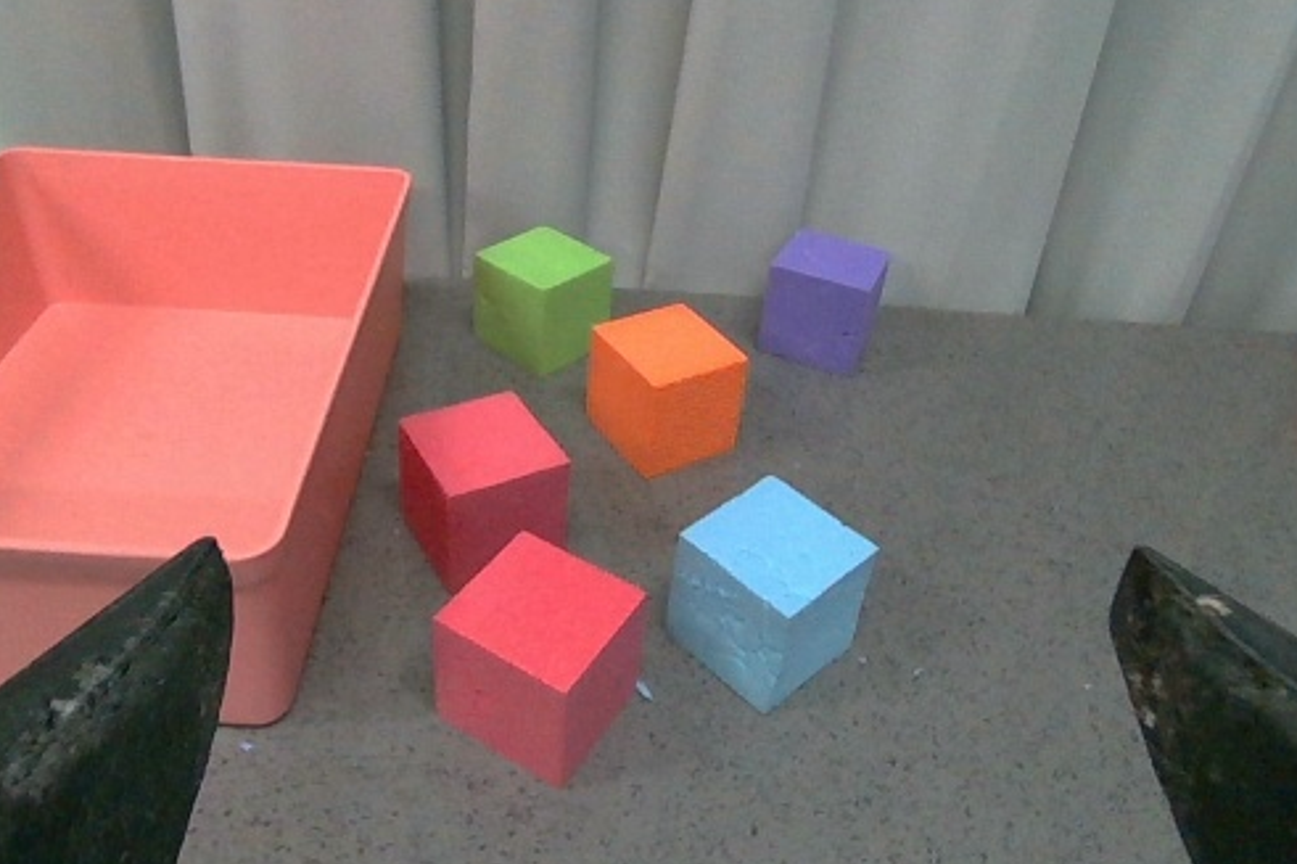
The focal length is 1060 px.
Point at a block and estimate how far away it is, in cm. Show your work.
Pixel: (542, 638)
Edge pixels: (484, 742), (586, 563)
Size in pixels = √((586 - 484)² + (742 - 563)²) = 206 px
Physical size ≈ 7.9 cm
Distance from the camera = focal length × physical size / size in pixels = 1060 × 7.9 / 206 = 40.7 cm
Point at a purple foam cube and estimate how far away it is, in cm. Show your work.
Pixel: (822, 278)
Edge pixels: (802, 361), (838, 239)
Size in pixels = √((838 - 802)² + (361 - 239)²) = 127 px
Physical size ≈ 8.0 cm
Distance from the camera = focal length × physical size / size in pixels = 1060 × 8.0 / 127 = 66.8 cm
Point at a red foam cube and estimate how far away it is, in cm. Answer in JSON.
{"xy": [482, 471], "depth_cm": 45.8}
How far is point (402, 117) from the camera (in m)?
0.67
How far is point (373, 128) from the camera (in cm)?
67.2
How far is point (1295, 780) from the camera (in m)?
0.08
